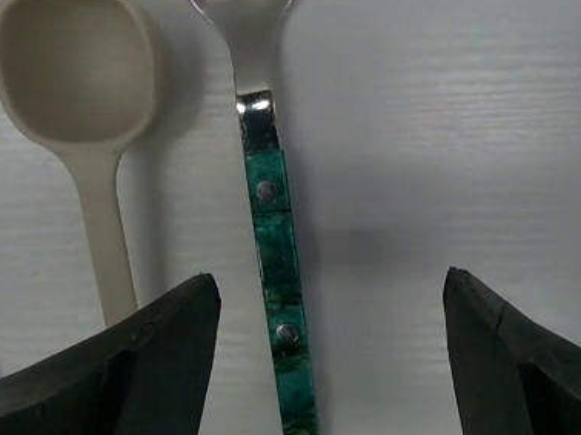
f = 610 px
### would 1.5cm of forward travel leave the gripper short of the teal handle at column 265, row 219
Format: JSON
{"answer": true}

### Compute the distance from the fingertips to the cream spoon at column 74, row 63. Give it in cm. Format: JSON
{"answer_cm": 9.9}

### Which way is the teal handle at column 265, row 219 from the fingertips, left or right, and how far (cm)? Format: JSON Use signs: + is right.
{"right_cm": -2.1}

